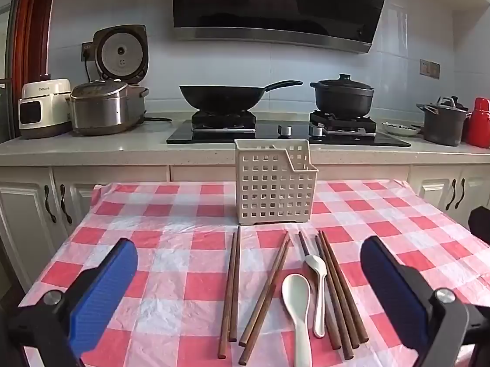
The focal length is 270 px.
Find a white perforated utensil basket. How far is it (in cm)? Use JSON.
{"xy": [276, 174], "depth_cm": 47.2}
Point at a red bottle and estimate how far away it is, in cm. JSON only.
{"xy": [480, 130], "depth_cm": 92.2}
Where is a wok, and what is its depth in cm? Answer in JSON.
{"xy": [222, 101], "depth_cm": 85.0}
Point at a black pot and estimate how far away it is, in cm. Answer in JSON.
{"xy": [341, 97], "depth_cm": 89.5}
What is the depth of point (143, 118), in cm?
103.5
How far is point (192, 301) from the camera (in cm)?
30.3
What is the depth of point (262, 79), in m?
1.209
